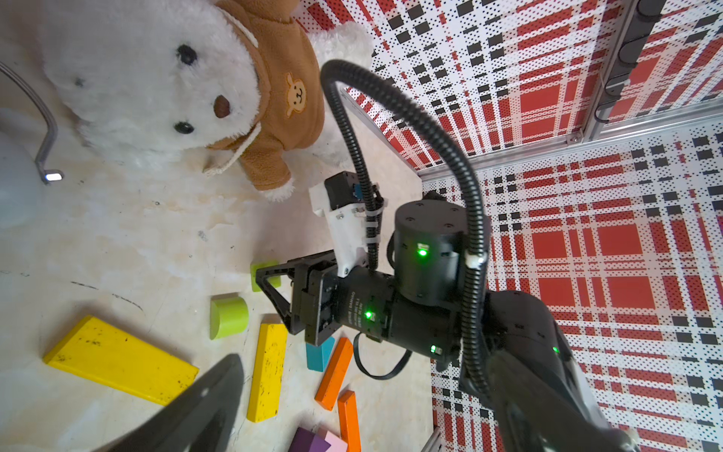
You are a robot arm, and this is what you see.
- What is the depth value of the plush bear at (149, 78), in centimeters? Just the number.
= 15.7
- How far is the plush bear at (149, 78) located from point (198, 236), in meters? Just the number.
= 0.131
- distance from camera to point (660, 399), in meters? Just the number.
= 0.526
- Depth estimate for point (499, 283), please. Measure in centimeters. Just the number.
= 72.3
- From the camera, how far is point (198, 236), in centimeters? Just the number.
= 24.3
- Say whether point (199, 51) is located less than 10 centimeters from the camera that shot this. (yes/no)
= No
